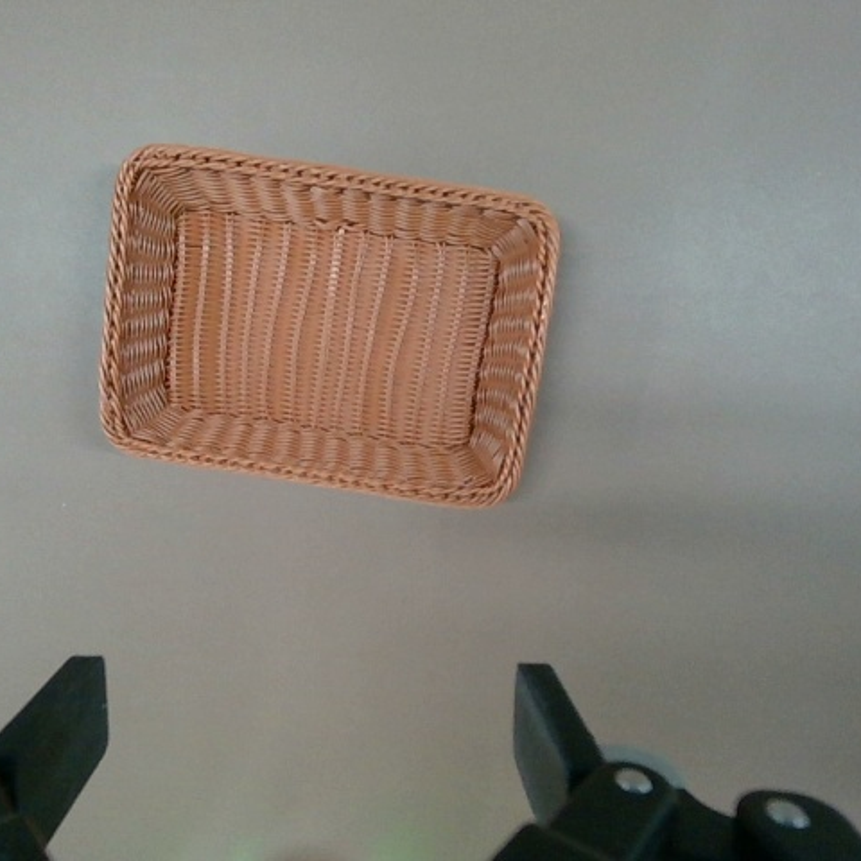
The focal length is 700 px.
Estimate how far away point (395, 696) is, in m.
0.661
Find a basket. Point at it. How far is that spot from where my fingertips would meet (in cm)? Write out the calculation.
Where the fingertips would meet: at (311, 701), depth ≈ 16.4 cm
Basket: at (320, 323), depth ≈ 60.2 cm
Ahead = object depth − fingertip depth = 60.2 − 16.4 = 43.8 cm
Right of the fingertips ≈ -2.0 cm
Down from the fingertips ≈ -16.1 cm
Distance = √(ahead² + right² + down²) = √(43.8² + (-2.0)² + (-16.1)²) = 46.7 cm
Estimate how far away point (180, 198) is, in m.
0.571
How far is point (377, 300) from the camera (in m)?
0.596
